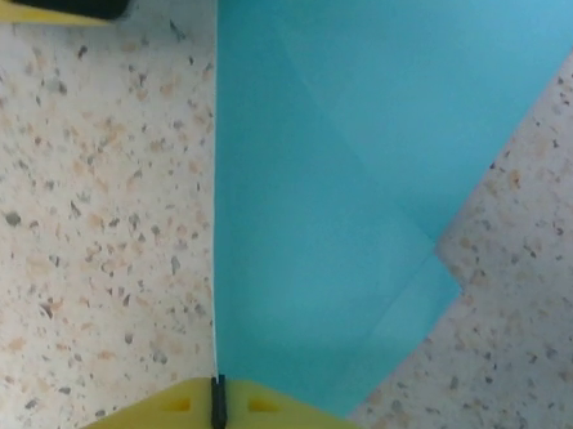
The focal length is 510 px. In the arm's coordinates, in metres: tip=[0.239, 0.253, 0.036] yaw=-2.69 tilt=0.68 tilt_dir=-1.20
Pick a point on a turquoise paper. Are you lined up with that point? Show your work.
Turquoise paper: pixel (379, 74)
Where the gripper would land if lowered straight down: (211, 390)
Offset right in the picture ≈ 0.047 m
Offset up in the picture ≈ 0.083 m
Picture right, in the arm's axes = (cos(yaw), sin(yaw)) = (cos(-2.69), sin(-2.69)) = (-0.900, -0.436)
Picture up, in the arm's axes = (-sin(yaw), cos(yaw)) = (0.436, -0.900)
Move = offset right × picture right + offset up × picture up = 0.047 × (-0.900, -0.436) + 0.083 × (0.436, -0.900) = (-0.006, -0.095) m
New position = tip + move = (0.239, 0.253) + (-0.006, -0.095) = (0.233, 0.158) m
Length of the move = √((-0.006)² + (-0.095)²) = 0.095 m
Lined up (within 0.02 m)? 0.095 ≥ 0.02, so no
